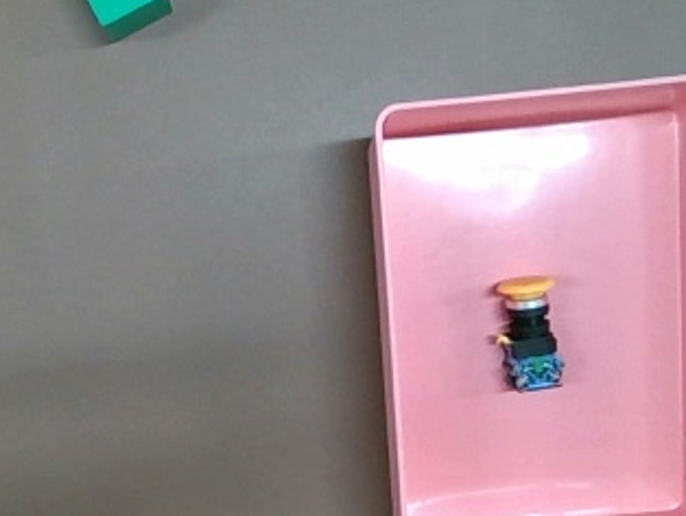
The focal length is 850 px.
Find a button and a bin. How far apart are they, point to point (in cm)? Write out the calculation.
Button: pixel (527, 331), depth ≈ 59.8 cm
Bin: pixel (394, 361), depth ≈ 54.1 cm
Gap in the image plane ≈ 10.9 cm
Depth gap = 59.8 - 54.1 = 5.7 cm
Distance = √(gap in the image plane² + depth gap²) = √(10.9² + 5.7²) = 12.3 cm
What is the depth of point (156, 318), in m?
0.635
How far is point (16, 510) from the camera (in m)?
0.664
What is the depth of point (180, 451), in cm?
65.2
